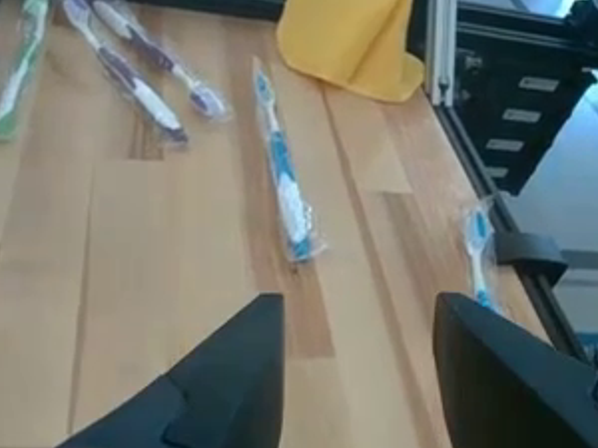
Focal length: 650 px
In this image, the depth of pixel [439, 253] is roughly 426 millimeters.
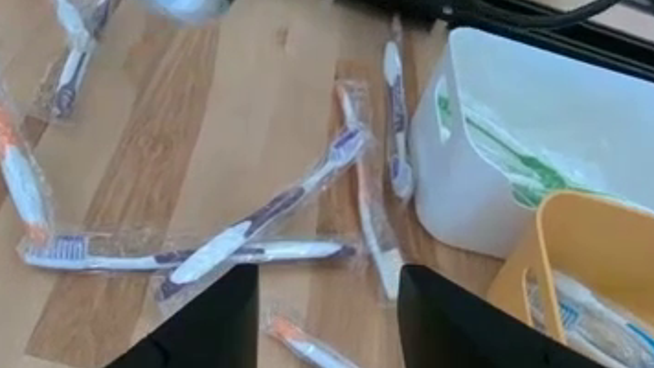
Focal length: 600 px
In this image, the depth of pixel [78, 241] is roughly 303 millimeters.
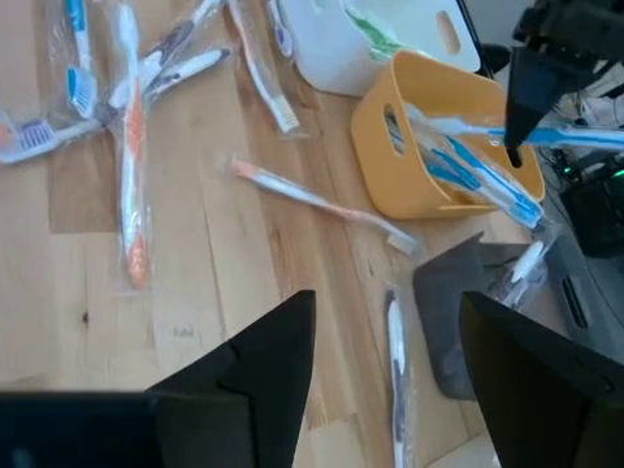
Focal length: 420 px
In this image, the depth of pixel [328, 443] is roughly 287 millimeters.
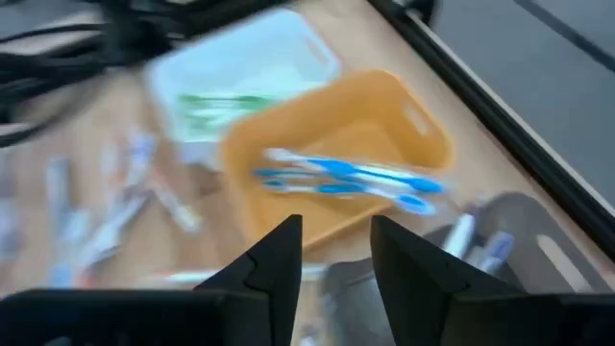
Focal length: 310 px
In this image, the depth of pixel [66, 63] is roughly 474 millimeters.
